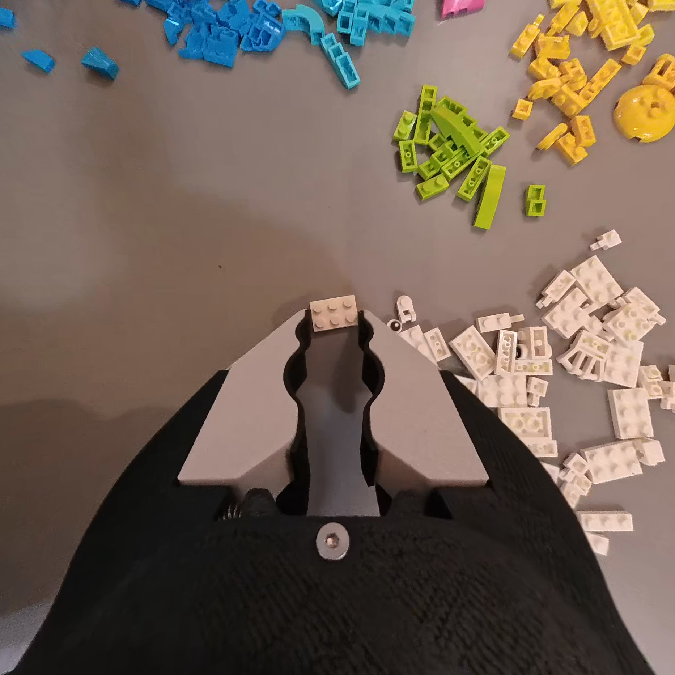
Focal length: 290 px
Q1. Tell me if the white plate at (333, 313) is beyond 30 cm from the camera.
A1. no

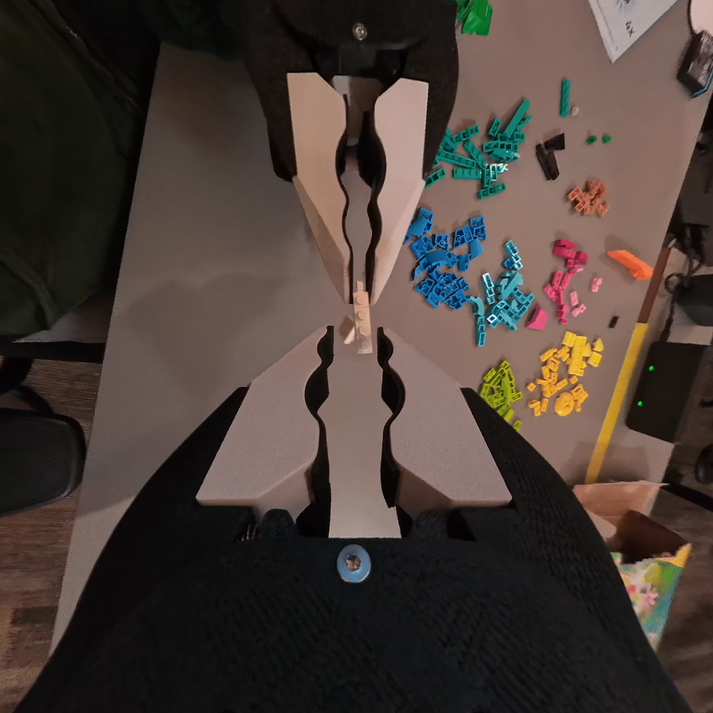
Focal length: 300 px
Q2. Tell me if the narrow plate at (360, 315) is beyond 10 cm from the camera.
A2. yes

